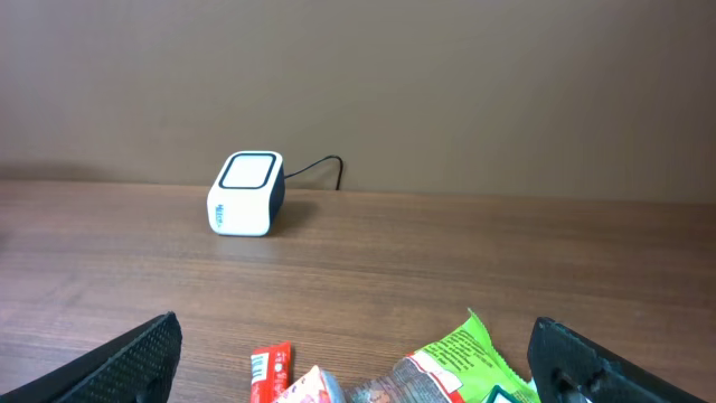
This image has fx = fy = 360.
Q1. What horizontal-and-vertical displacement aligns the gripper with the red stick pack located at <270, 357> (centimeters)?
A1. left by 7.3 and down by 17.7

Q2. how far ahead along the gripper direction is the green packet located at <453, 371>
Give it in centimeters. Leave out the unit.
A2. 11.9

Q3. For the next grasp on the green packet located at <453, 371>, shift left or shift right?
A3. right

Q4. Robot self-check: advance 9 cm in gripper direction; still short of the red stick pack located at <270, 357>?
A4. yes

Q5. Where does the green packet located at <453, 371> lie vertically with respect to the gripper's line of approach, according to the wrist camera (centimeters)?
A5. down by 15.4

